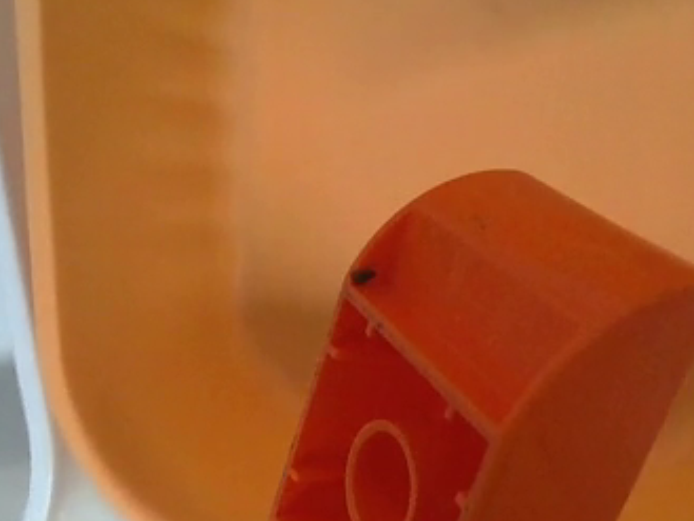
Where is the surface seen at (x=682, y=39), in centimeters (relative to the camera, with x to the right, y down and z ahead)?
(7.6, -5.1, 18.6)

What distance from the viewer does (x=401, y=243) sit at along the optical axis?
0.272 ft

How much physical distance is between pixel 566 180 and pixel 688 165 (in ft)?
0.09

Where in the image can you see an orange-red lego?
(477,444)

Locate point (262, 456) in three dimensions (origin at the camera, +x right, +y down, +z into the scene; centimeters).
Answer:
(-2.0, 4.7, 19.9)

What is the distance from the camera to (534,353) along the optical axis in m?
0.06

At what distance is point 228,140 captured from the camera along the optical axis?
0.22 meters

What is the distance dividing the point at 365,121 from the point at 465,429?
148 millimetres

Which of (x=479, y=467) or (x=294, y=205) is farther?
(x=294, y=205)

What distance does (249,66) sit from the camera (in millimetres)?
215

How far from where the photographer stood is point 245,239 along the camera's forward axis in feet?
0.73

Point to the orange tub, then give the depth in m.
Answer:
(456, 64), 0.203 m

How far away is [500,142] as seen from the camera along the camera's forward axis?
0.20m

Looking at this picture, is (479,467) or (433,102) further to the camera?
(433,102)

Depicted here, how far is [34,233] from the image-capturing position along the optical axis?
0.561ft

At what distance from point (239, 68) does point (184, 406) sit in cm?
8.4

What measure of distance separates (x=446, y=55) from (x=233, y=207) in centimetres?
6.6

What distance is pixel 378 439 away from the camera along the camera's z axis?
8.2 cm

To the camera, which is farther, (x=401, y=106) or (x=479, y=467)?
(x=401, y=106)
